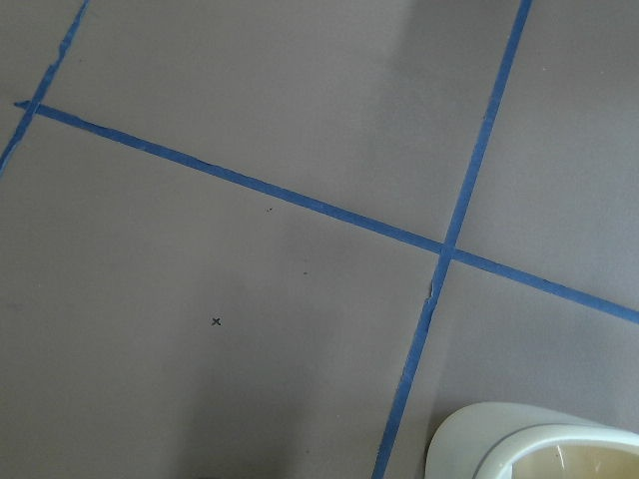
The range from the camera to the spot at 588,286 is 400 mm.
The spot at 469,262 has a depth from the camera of 403 mm.
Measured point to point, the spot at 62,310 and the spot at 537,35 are 505 mm apart.
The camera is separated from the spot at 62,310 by 392 mm.
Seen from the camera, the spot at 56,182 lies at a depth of 414 mm.
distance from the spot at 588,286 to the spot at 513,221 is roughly 84 mm
